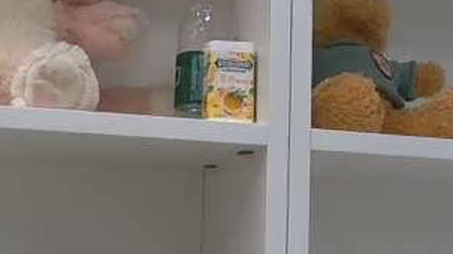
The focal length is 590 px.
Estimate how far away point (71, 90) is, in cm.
48.5
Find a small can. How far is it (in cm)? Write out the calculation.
Location: (229, 59)
Edge pixels: (205, 81), (254, 81)
Apparent size = 254 - 205 = 49 px
Actual size ≈ 4.4 cm
Distance = focal length * actual size / apparent size = 590 * 4.4 / 49 = 53.0 cm
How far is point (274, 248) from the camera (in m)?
0.478
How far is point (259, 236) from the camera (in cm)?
49.5
